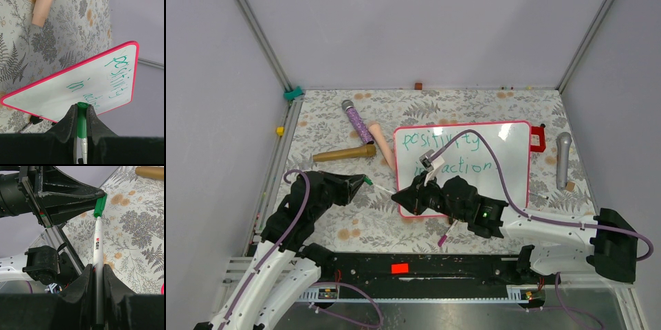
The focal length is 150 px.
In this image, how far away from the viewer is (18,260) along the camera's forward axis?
1.251 ft

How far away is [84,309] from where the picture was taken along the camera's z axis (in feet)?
0.23

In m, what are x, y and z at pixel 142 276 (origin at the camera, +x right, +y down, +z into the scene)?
(0.143, 0.067, 0.334)

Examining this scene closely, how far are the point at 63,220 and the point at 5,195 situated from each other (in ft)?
0.27

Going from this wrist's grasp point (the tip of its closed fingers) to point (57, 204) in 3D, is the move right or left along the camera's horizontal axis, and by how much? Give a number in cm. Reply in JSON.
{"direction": "left", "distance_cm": 4.8}

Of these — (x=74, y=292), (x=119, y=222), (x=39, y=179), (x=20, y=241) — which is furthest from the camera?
(x=20, y=241)

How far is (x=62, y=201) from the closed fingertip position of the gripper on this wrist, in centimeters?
10.2

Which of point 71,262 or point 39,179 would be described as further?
point 71,262

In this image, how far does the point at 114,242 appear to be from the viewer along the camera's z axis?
42.7cm

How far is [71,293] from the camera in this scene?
8.0cm

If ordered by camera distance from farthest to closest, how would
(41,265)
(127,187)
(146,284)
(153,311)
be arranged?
(127,187)
(41,265)
(146,284)
(153,311)

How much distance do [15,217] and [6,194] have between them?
449 millimetres

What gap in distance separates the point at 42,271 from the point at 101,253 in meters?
0.26

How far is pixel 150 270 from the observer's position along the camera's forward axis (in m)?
0.33

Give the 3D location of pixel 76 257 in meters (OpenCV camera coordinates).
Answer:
(-0.017, 0.032, 0.503)

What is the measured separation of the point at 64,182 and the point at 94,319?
0.625 feet

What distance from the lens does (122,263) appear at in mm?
381

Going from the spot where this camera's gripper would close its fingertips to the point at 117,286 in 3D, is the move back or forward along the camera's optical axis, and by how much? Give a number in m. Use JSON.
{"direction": "back", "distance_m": 0.060}

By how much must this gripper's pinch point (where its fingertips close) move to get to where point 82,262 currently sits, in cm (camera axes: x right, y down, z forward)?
(-1.3, 2.6, 32.5)

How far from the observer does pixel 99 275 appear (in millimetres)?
121

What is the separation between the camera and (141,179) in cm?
46.4

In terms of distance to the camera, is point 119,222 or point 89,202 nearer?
point 89,202

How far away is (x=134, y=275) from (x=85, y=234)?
239 mm

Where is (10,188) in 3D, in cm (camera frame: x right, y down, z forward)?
(-9.4, -7.9, 20.8)

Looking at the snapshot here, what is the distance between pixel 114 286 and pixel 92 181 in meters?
0.65

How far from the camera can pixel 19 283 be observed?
0.65m

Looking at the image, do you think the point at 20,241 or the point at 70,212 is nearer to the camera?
the point at 70,212
